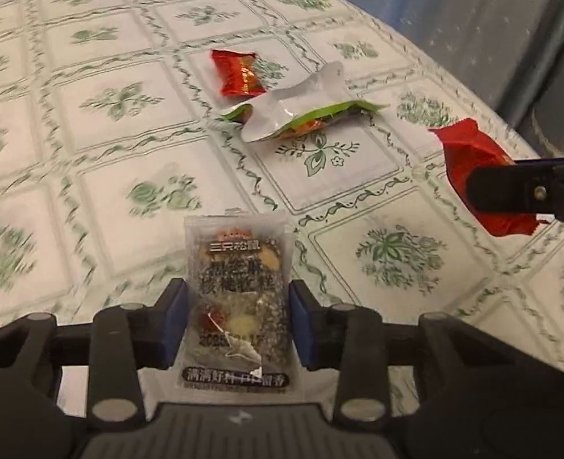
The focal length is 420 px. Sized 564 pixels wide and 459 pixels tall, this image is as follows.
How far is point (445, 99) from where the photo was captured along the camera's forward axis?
31.6cm

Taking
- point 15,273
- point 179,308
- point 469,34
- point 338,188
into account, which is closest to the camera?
point 179,308

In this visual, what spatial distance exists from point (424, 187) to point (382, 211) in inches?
1.55

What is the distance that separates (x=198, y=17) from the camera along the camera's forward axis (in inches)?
12.92

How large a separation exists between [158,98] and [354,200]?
14.4 cm

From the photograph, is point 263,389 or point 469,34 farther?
point 469,34

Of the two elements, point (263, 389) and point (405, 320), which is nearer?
point (263, 389)

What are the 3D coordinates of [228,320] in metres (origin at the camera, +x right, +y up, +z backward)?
(-0.018, -0.031, -0.143)

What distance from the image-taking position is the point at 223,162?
0.242m

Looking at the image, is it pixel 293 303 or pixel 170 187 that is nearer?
pixel 293 303

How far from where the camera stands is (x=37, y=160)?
0.219 meters

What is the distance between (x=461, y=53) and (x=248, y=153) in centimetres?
105.5

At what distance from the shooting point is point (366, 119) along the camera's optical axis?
0.285m

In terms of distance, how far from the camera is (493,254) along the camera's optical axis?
233mm

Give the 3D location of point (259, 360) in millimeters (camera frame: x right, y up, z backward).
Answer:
(-7, -44, -138)

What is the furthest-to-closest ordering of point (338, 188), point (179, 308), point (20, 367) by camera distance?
point (338, 188), point (179, 308), point (20, 367)

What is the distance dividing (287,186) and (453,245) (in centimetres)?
10.3

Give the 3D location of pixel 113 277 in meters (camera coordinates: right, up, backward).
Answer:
(-0.079, -0.024, -0.190)

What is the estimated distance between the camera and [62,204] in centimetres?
20.7

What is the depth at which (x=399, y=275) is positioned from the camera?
0.216m

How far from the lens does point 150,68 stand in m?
0.281

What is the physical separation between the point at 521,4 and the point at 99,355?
119.2 centimetres

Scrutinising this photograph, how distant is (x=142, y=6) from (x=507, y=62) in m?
1.048
